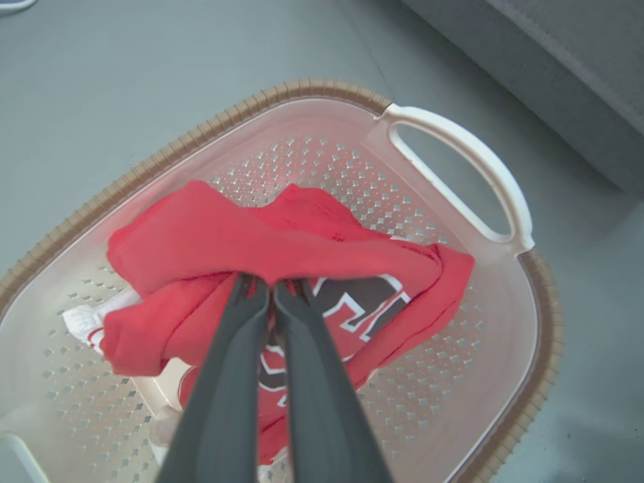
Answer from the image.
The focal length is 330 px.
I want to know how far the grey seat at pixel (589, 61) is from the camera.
Around 26.4 centimetres
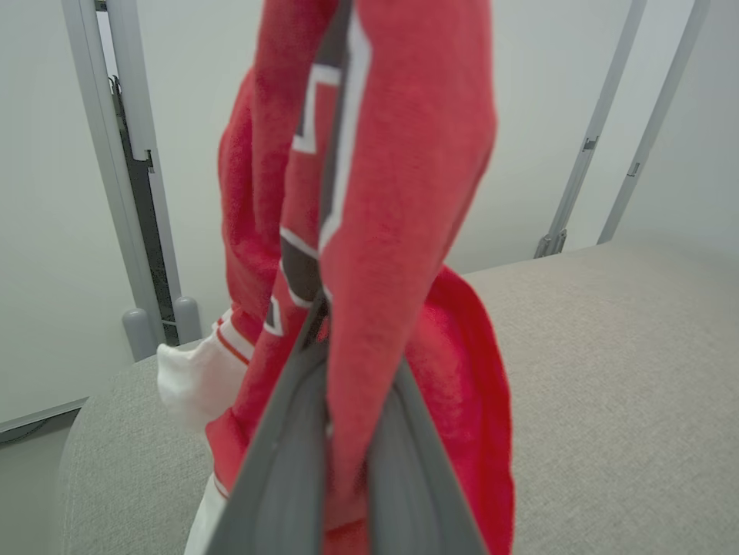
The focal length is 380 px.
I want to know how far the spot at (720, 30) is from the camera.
Around 74.7 centimetres
